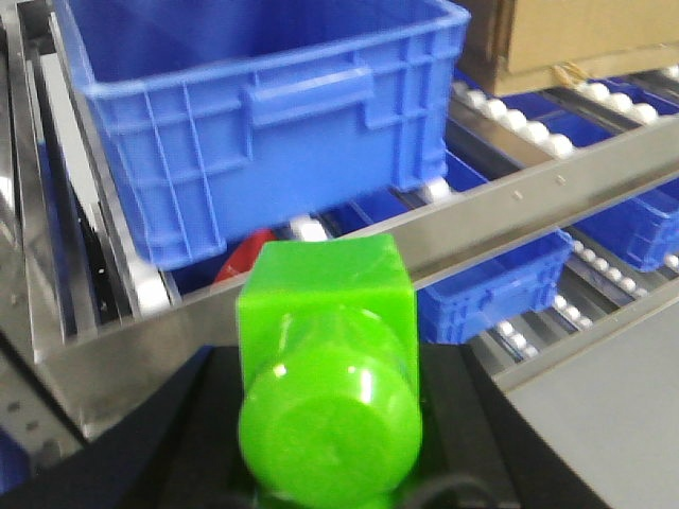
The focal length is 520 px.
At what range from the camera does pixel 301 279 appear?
0.10 m

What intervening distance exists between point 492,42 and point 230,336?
49.1 centimetres

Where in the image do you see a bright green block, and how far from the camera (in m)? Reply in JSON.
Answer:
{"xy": [323, 309], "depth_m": 0.096}

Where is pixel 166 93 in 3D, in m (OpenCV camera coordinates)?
(-0.117, -0.099, 0.378)

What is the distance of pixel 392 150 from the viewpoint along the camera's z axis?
525mm

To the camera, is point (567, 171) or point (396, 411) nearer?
point (396, 411)

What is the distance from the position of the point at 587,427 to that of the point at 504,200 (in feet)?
2.93

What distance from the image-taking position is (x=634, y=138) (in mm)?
599

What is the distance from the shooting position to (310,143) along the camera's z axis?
47.3 centimetres

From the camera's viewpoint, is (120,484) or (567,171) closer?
(120,484)

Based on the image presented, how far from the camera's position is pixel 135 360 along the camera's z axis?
0.42 metres

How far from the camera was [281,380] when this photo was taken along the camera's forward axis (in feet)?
0.28

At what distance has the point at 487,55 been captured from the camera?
0.69 m

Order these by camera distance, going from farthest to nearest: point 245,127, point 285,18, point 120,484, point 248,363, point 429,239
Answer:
point 285,18, point 429,239, point 245,127, point 248,363, point 120,484

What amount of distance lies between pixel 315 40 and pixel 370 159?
29.6cm

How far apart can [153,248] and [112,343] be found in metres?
0.09

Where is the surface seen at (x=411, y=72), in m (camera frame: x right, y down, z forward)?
(0.074, -0.141, 0.466)

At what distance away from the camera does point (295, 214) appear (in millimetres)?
529
